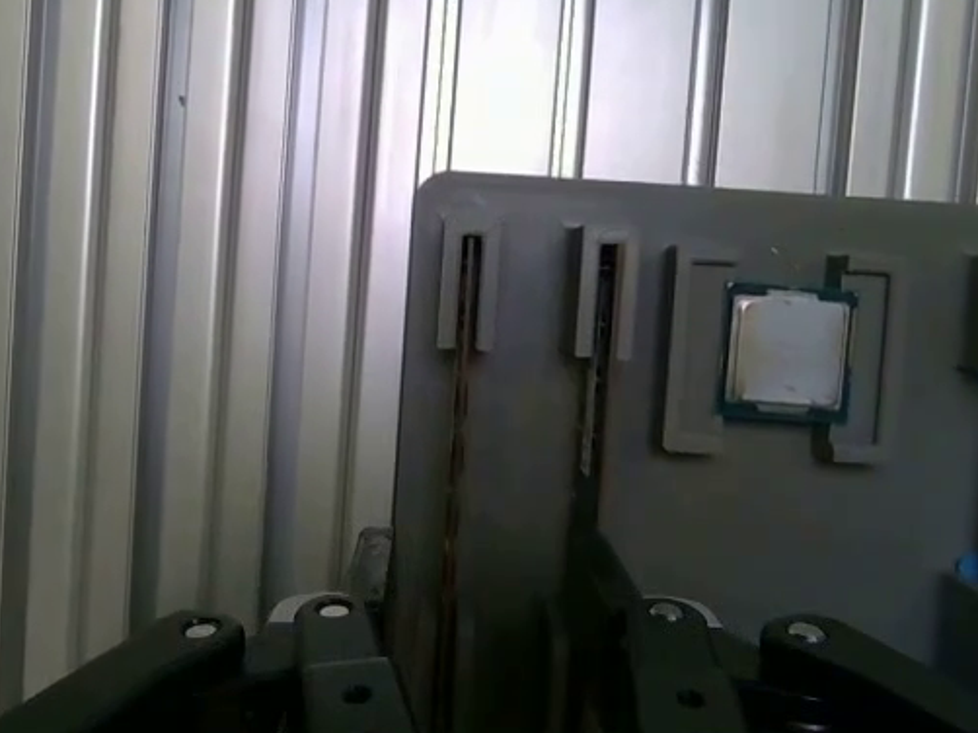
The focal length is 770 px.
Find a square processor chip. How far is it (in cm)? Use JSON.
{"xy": [788, 336], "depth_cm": 20.8}
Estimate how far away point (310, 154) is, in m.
0.228
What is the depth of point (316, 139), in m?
0.227
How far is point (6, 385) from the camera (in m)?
0.231
